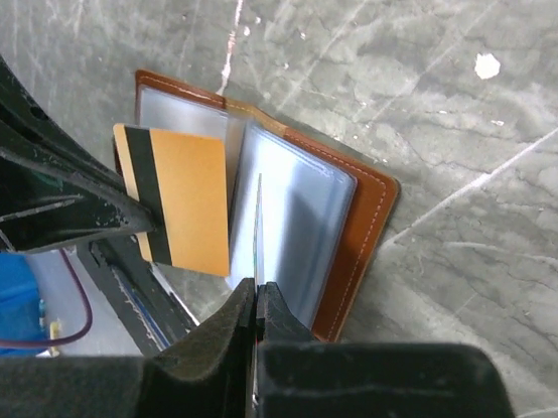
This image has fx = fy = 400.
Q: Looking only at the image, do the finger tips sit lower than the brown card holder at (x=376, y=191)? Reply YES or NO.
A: YES.
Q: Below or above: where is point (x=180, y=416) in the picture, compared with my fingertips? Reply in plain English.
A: Point (x=180, y=416) appears below the fingertips in the picture.
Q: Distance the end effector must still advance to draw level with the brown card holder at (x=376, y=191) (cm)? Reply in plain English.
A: 2.8 cm from the fingertips.
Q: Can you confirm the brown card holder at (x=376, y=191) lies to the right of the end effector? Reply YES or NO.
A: YES
